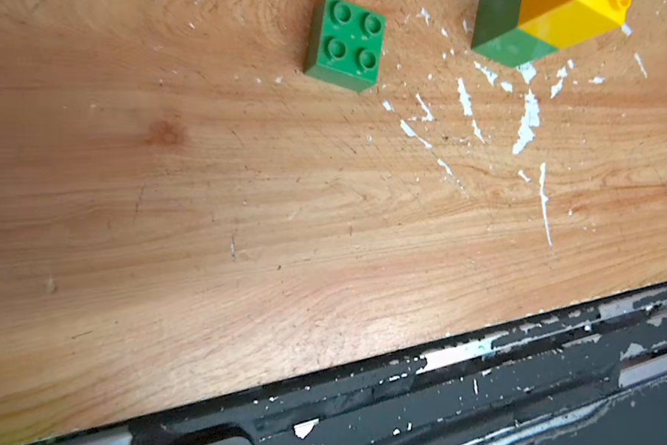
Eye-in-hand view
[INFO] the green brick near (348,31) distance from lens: 23.7 cm
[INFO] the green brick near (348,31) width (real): 3.3 cm
